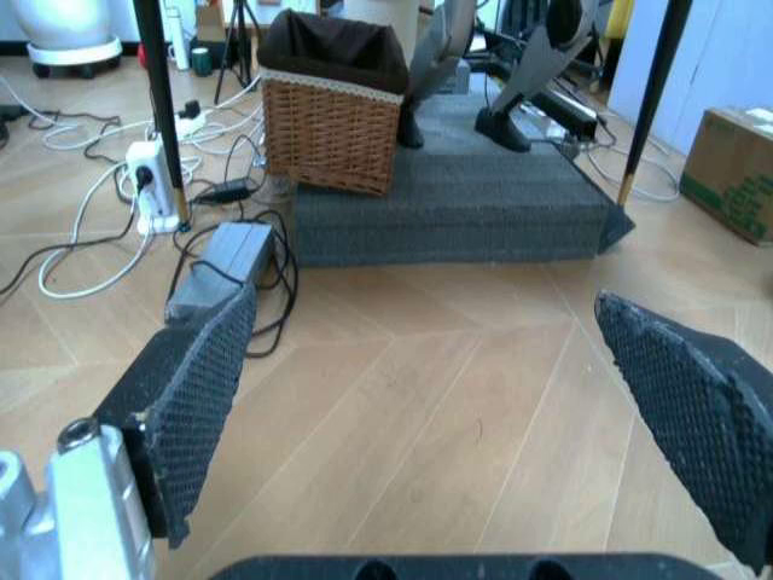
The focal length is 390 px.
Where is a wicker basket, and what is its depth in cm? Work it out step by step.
Location: (331, 129)
Opposite edges: (266, 123), (395, 144)
Size in pixels = √((395 − 266)² + (144 − 123)²) = 131 px
Real size ≈ 28.8 cm
Distance from the camera = focal length × real size / size in pixels = 390 × 28.8 / 131 = 85.7 cm
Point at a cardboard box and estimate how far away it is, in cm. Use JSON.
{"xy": [728, 172], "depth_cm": 115.2}
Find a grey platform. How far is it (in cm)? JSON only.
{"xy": [468, 199], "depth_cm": 96.1}
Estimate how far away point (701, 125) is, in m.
1.230
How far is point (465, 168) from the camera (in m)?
1.075
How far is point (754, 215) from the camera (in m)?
1.090
